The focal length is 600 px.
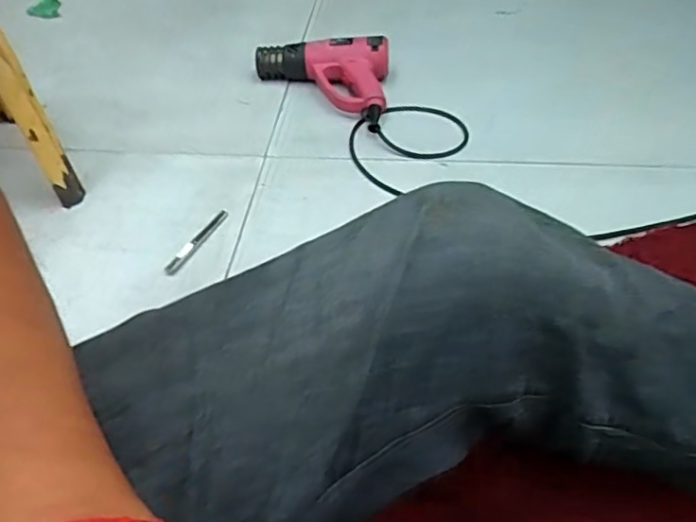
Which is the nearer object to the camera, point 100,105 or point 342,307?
point 342,307

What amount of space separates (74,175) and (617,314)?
688mm

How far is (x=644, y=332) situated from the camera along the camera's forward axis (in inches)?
14.74

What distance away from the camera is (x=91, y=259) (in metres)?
0.727

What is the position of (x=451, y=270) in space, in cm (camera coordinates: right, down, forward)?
(5.9, 0.6, 34.3)

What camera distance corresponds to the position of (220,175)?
85.3cm

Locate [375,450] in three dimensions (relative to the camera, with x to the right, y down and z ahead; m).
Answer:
(0.016, 0.109, 0.343)

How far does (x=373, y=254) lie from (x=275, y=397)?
0.097 m

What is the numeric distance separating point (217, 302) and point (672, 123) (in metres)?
1.410

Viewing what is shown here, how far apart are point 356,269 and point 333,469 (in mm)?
114

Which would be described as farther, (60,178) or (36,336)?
(60,178)

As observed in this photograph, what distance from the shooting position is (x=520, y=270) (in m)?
0.353

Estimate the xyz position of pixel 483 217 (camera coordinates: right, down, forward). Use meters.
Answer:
(0.082, -0.026, 0.361)

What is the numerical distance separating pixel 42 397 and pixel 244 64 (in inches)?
37.73

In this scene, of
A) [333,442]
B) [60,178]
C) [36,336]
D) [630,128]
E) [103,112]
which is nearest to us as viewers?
[36,336]

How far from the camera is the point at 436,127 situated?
892 mm

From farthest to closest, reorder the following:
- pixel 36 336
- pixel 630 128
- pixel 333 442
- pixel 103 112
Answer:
pixel 630 128 > pixel 103 112 > pixel 333 442 > pixel 36 336

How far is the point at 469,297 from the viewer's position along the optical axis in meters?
0.342

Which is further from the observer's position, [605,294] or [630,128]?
[630,128]

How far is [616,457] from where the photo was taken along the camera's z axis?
0.407 m

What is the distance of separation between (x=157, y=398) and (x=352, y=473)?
0.386ft

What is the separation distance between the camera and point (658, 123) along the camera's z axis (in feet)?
4.853

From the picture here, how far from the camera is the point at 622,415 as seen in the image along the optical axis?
0.379 meters
